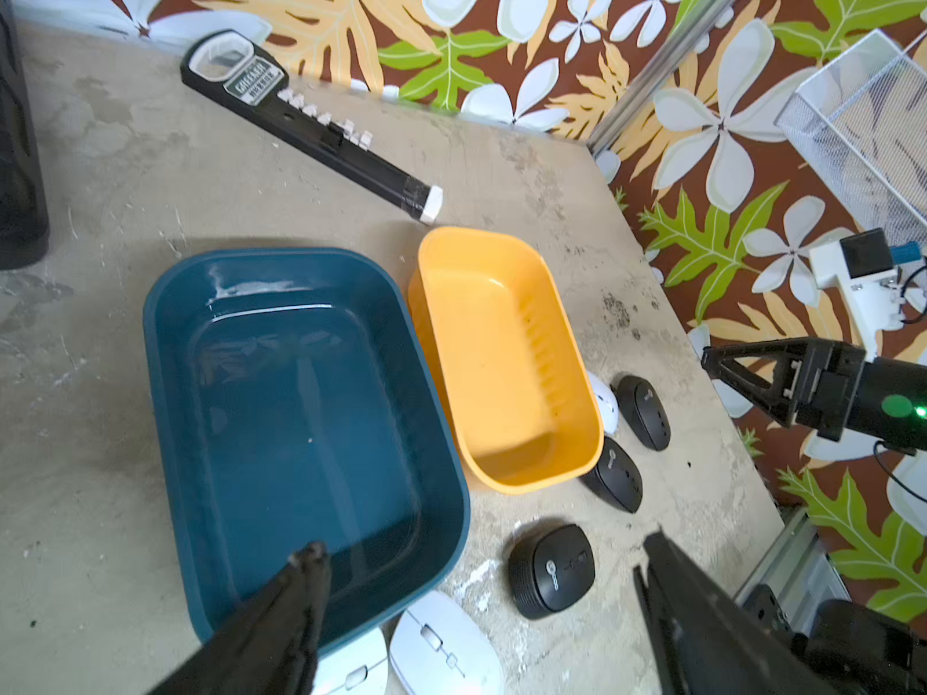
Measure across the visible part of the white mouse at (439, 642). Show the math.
Actual size ≈ 7.1 cm
Edge pixels: (390, 642), (489, 642)
Apparent size = 489 - 390 = 99 px
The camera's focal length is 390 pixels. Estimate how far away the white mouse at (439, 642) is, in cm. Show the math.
Distance from the camera = focal length · actual size / apparent size = 390 · 7.1 / 99 = 28.0 cm
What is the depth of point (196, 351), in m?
0.286
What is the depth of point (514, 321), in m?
0.465
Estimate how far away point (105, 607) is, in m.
0.218
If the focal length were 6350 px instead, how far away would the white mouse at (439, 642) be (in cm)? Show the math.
Distance from the camera = focal length · actual size / apparent size = 6350 · 7.1 / 99 = 455.4 cm
